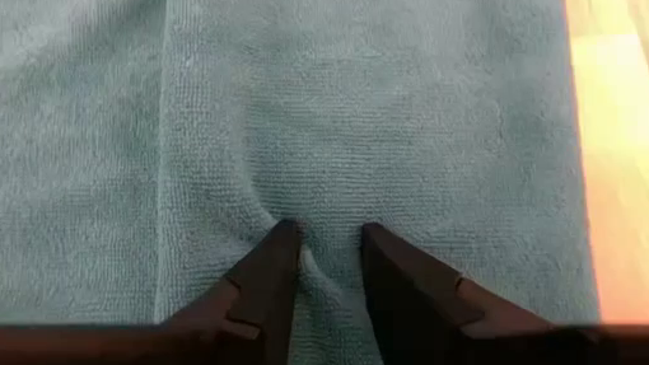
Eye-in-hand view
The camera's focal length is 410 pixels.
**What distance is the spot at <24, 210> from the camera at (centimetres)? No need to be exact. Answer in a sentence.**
The spot at <24, 210> sits 10 cm from the camera.

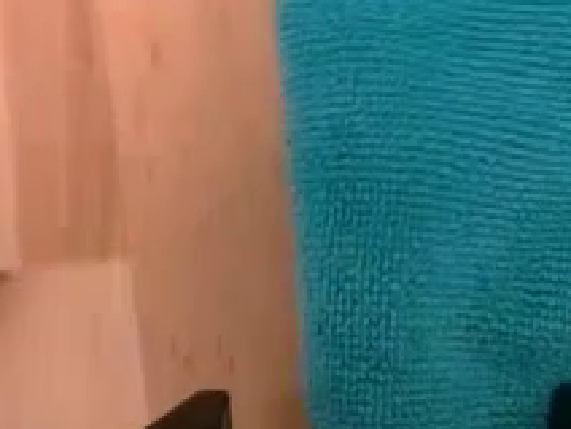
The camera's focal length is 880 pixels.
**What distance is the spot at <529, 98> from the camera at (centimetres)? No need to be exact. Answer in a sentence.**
The spot at <529, 98> sits 10 cm from the camera.

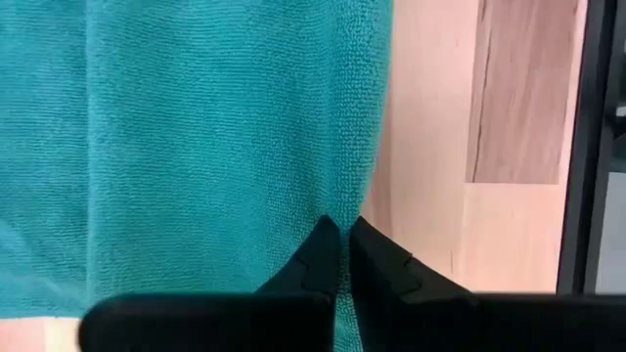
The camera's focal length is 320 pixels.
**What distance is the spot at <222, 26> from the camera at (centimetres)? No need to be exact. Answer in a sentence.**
The spot at <222, 26> sits 12 cm from the camera.

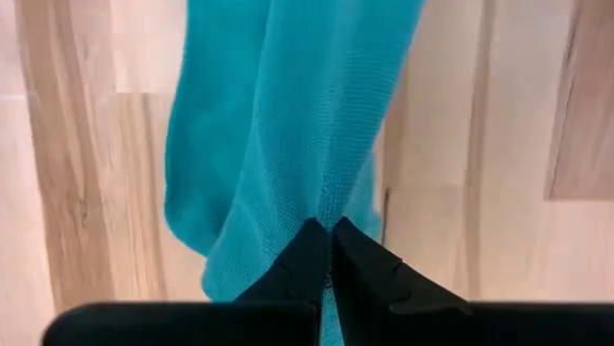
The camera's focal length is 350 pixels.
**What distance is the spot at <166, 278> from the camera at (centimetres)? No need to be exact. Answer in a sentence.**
The spot at <166, 278> sits 19 cm from the camera.

